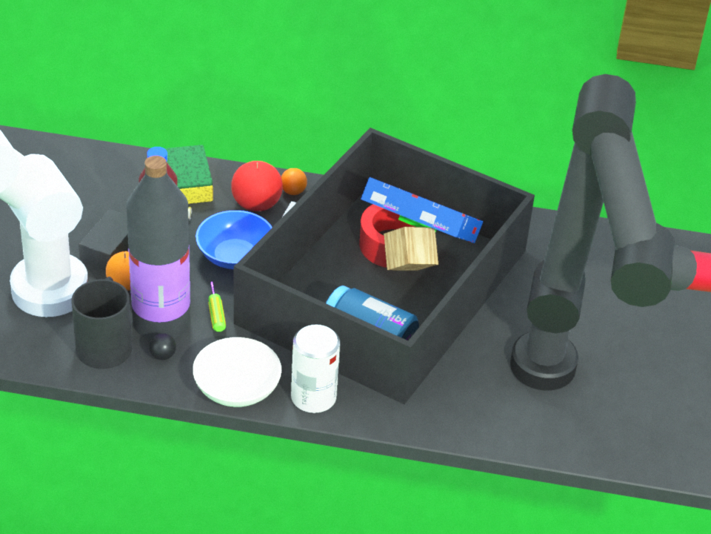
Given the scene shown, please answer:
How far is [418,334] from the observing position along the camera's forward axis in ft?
7.736

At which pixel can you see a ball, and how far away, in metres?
[294, 181], 2.719 metres

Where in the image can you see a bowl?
[237, 371]

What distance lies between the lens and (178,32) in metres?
4.350

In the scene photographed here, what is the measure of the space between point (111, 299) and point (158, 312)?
0.074m

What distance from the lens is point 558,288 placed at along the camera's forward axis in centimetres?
233.7

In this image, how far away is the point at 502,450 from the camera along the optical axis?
2366 millimetres

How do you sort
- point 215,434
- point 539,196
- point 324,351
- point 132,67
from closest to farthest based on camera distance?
1. point 324,351
2. point 215,434
3. point 539,196
4. point 132,67

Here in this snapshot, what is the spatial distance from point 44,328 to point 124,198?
31.9 cm

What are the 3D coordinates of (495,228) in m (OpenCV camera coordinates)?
(0.227, -0.062, 2.672)

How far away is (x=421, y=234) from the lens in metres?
2.542

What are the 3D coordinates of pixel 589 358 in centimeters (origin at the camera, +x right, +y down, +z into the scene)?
(35.5, 13.9, 251.0)

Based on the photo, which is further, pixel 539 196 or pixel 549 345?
pixel 539 196

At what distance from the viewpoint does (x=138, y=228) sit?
2.343 m

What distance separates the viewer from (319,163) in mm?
3986

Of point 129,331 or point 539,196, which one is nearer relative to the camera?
point 129,331

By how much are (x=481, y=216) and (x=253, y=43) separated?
70.76 inches

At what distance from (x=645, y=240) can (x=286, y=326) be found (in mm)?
606

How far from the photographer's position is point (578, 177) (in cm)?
220.3
